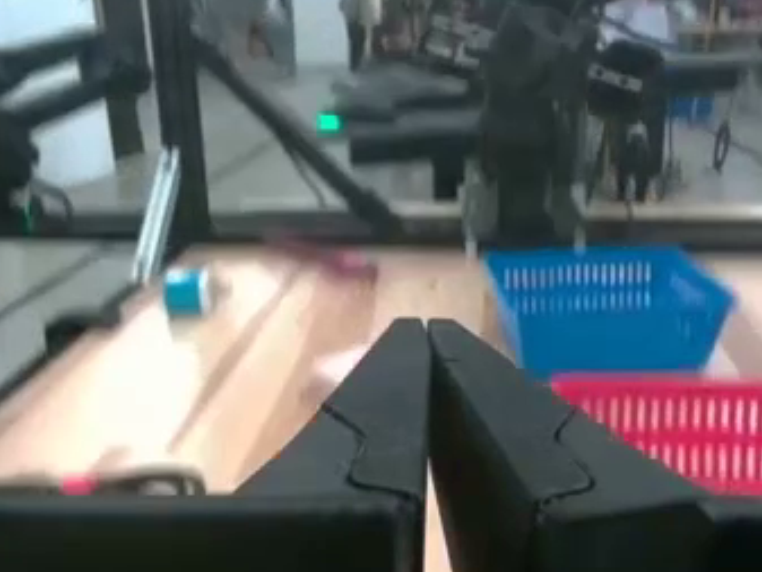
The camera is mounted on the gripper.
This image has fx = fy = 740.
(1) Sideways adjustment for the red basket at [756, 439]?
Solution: From here, 194 mm right.
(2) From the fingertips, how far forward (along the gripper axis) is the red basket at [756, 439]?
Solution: About 213 mm, forward only.
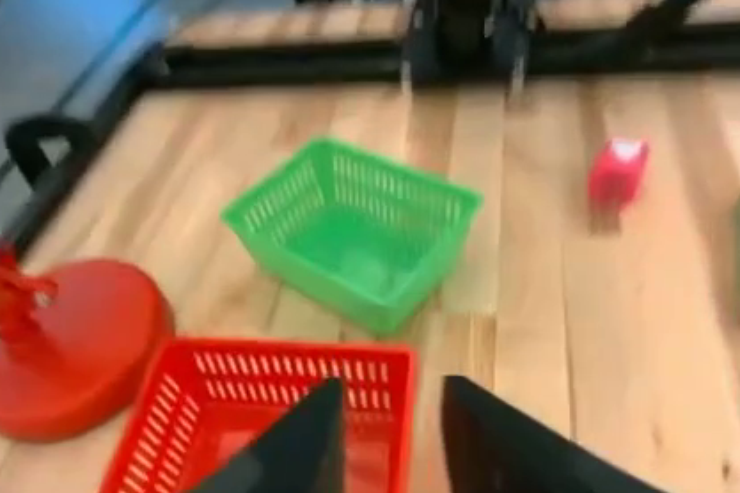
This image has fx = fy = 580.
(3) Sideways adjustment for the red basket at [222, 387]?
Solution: From here, 90 mm left.
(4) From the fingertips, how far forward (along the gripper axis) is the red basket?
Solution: About 227 mm, forward only.
